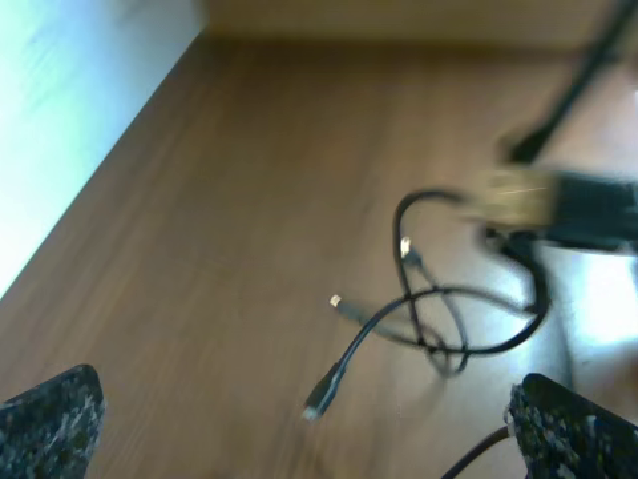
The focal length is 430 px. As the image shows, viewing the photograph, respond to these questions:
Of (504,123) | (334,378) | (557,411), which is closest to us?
(557,411)

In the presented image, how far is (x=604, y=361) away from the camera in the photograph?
1.376 feet

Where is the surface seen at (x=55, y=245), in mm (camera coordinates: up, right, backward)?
(-8, -350, -568)

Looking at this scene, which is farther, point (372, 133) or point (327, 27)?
point (327, 27)

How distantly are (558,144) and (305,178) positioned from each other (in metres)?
0.363

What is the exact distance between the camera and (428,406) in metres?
0.407

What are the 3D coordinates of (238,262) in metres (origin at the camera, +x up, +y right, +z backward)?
(-0.028, -0.098, -0.527)

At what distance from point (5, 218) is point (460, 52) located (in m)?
0.746

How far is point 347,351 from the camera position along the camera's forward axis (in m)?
0.443

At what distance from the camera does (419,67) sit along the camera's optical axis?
753 millimetres

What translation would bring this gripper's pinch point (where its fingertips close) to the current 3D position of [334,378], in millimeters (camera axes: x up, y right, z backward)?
(-102, 16, -328)

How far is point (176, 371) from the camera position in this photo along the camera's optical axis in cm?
44.8

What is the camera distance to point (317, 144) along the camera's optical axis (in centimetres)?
64.9

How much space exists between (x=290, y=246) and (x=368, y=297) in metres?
0.119

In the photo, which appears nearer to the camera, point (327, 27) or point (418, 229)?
point (418, 229)

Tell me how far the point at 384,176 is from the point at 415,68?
0.895ft

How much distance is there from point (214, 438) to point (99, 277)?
10.09 inches

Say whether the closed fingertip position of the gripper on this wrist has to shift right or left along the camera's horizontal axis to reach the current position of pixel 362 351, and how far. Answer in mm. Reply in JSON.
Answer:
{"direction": "right", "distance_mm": 46}

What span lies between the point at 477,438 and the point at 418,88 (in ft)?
1.774

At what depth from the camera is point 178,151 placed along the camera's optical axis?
2.184ft

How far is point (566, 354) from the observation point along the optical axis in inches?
16.77

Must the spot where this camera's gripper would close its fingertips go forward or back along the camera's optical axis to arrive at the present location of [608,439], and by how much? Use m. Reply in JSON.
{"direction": "back", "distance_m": 0.025}

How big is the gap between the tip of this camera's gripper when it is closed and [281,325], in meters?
0.383

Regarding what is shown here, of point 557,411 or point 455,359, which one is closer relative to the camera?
point 557,411

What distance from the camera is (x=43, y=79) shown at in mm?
534

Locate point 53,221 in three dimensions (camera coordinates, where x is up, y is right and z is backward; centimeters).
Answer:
(2.5, -36.3, -58.6)

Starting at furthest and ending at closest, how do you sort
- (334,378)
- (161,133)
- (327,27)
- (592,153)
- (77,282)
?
(327,27), (161,133), (592,153), (77,282), (334,378)
